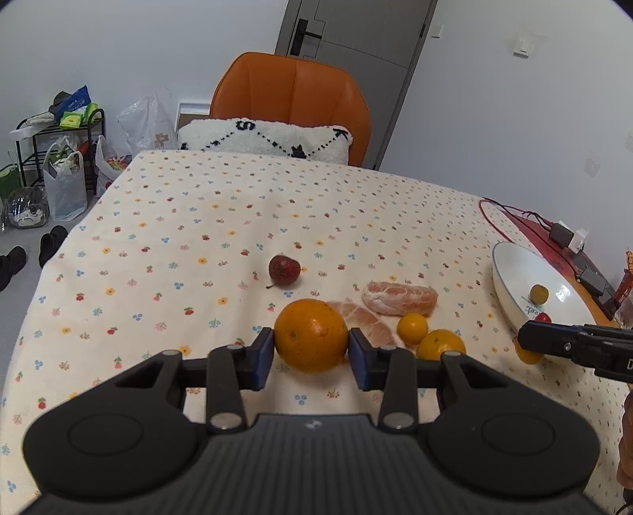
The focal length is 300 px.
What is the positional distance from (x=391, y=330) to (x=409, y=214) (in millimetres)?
233

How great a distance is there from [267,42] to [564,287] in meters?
1.770

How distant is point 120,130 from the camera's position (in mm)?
1417

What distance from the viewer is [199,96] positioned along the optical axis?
145.3 centimetres

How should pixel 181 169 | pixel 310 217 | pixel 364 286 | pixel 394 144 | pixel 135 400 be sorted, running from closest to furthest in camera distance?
pixel 135 400 → pixel 364 286 → pixel 310 217 → pixel 181 169 → pixel 394 144

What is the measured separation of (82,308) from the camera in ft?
0.538

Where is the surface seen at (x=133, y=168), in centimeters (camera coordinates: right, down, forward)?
(-24.0, -12.9, 32.6)

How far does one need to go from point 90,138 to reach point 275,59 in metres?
1.257

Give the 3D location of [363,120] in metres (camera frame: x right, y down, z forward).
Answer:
(0.155, -0.437, 0.810)

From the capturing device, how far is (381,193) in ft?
1.448

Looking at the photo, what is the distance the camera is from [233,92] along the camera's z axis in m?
0.670

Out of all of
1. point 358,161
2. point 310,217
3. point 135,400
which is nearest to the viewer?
point 135,400

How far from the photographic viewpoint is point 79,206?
4.125 ft

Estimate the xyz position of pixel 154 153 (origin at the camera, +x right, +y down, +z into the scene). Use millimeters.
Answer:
(-235, -165, 370)

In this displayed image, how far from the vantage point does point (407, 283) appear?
28.2cm

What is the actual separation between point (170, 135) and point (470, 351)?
1.700 m

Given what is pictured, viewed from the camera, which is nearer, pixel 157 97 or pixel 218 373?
pixel 218 373

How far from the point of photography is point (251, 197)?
13.04 inches

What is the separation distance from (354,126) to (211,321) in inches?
31.49

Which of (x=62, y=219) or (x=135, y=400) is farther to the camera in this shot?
(x=62, y=219)

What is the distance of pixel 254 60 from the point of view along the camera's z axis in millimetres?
689

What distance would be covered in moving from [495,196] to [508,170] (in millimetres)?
138
